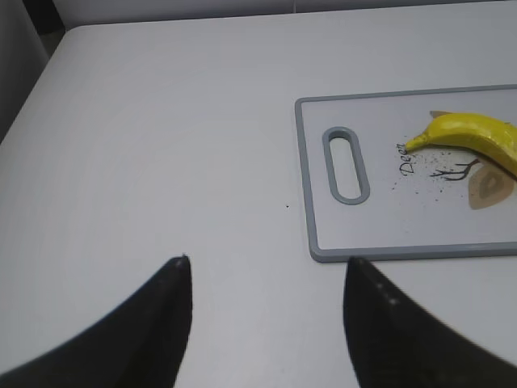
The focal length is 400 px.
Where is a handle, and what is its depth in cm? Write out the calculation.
Position in the image: (336, 132)
Opposite edges: (327, 170), (362, 161)
Apparent size = √((362 - 327)² + (170 - 161)²) = 36 px
Actual size ≈ 3.9 cm
Distance = focal length · actual size / apparent size = 400 · 3.9 / 36 = 43.3 cm
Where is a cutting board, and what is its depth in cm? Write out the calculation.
Position in the image: (405, 212)
Opposite edges: (302, 181), (500, 170)
Apparent size = √((500 - 302)² + (181 - 170)²) = 198 px
Actual size ≈ 20.3 cm
Distance = focal length · actual size / apparent size = 400 · 20.3 / 198 = 41.0 cm
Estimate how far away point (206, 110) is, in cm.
51.3
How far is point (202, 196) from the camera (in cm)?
42.6
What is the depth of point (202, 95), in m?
0.531
